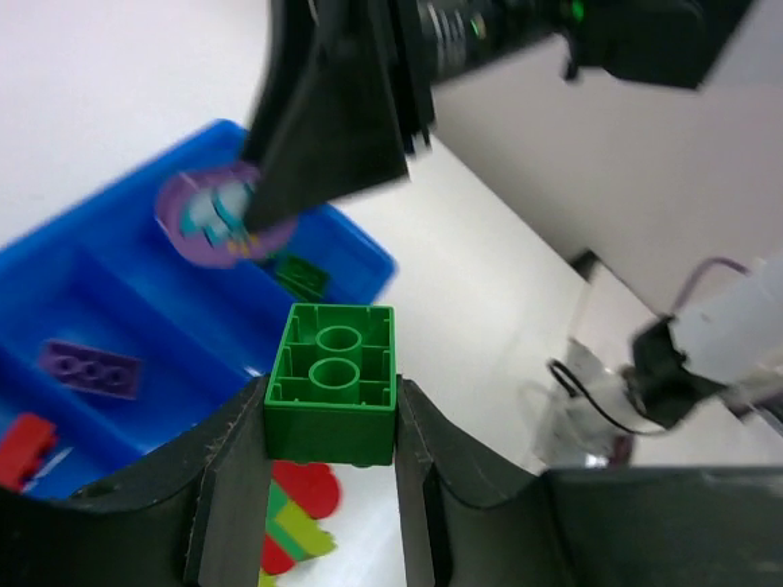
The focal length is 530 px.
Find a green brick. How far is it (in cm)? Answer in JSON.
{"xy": [332, 387], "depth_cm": 12.7}
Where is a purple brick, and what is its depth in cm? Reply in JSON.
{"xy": [86, 369], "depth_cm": 35.4}
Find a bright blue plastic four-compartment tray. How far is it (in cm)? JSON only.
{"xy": [99, 279], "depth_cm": 37.1}
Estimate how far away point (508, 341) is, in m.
0.625
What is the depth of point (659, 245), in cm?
76.3
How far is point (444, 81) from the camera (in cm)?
26.3
